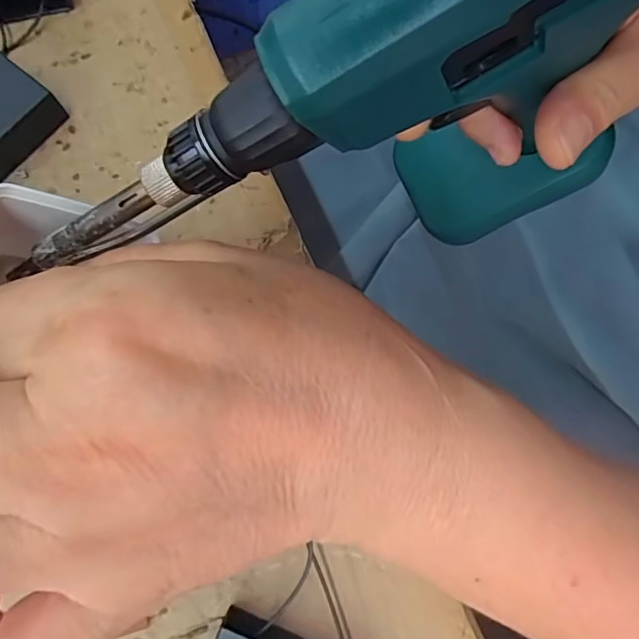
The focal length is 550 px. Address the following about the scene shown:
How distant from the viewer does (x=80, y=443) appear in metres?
0.097

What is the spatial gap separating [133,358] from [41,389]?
0.054ft

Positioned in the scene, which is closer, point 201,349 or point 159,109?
point 201,349

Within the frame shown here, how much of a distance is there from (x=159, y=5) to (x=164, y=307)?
16.9 centimetres

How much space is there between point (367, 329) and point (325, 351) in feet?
0.046

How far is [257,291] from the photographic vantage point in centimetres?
11.6

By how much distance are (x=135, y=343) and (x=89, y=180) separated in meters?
0.126

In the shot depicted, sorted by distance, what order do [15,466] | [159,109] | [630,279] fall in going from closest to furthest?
[15,466], [159,109], [630,279]

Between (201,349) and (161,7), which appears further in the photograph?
(161,7)

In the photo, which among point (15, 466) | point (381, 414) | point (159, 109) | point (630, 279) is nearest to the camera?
point (15, 466)

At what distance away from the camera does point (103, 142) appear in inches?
7.92

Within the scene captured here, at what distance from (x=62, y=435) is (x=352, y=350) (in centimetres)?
5.7

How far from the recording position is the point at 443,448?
0.126 m

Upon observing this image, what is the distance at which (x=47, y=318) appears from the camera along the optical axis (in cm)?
10.3

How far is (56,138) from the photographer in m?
0.201

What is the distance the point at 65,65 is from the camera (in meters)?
0.207

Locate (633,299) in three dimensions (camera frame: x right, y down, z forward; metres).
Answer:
(0.164, -0.011, 0.281)

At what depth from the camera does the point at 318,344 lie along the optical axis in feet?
0.382

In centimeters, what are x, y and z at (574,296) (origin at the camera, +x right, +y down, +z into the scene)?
(15.0, -1.5, 31.8)

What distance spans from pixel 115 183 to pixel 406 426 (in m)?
0.142

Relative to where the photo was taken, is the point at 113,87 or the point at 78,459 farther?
the point at 113,87

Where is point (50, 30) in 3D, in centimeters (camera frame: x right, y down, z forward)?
(-10.6, -11.5, 20.9)

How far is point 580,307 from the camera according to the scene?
0.316m
